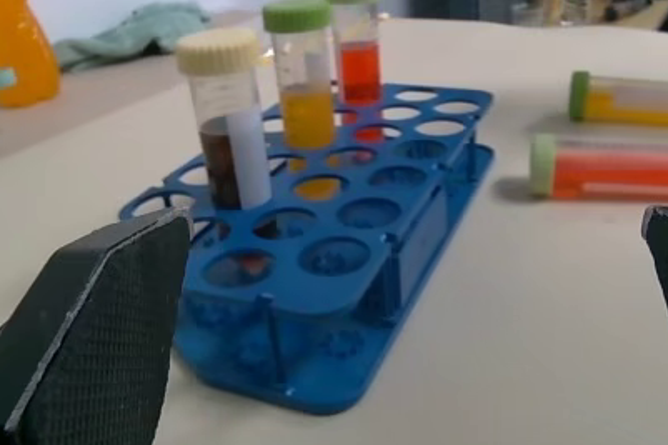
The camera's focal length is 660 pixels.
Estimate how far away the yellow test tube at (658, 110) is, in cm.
46.0
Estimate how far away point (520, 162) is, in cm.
42.0
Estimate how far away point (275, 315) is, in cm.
22.4
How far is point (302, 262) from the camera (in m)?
0.251
